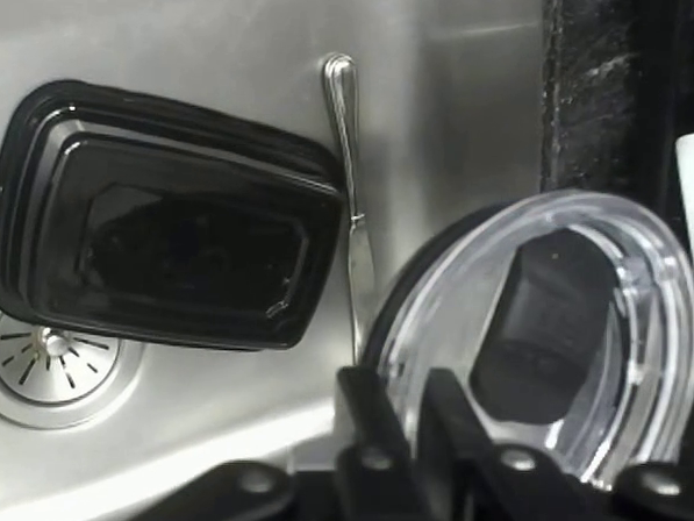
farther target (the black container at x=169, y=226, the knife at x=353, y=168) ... The knife.
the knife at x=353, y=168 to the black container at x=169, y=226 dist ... 0.152 m.
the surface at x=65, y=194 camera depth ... 0.457 m.
